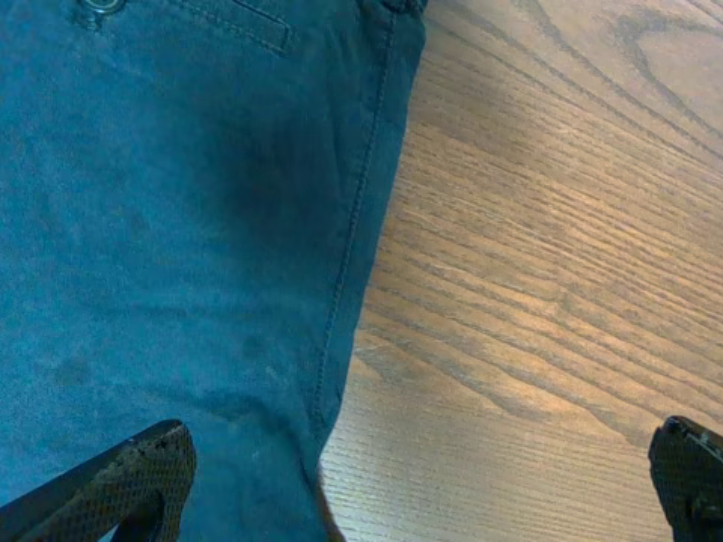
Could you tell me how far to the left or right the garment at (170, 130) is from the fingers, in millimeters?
Left 99 millimeters

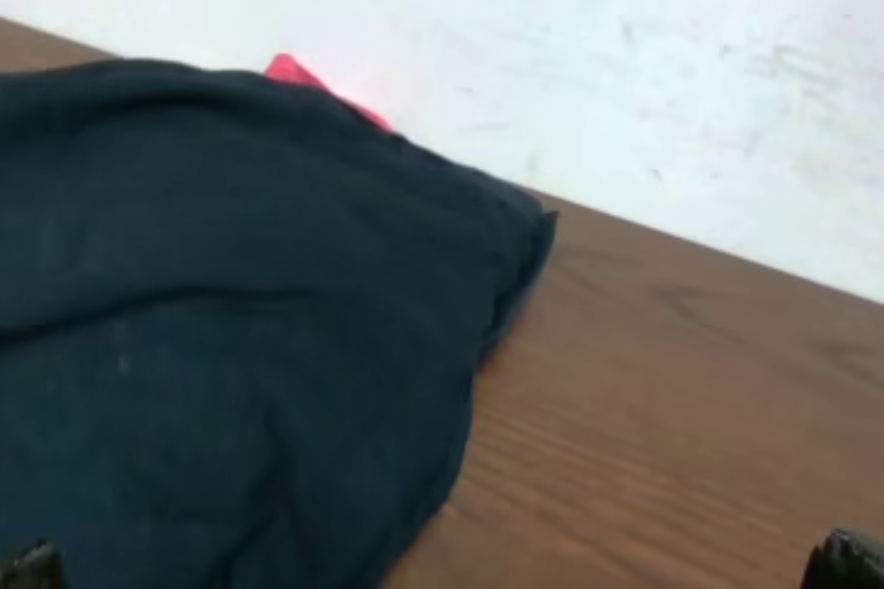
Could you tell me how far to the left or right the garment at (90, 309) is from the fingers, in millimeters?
Left 113 millimeters

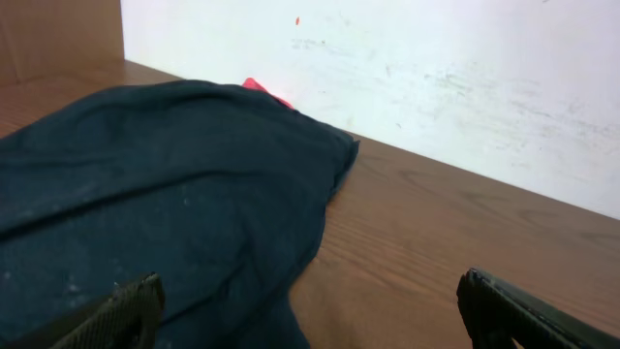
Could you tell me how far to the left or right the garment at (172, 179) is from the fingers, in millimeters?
Left 112 millimeters

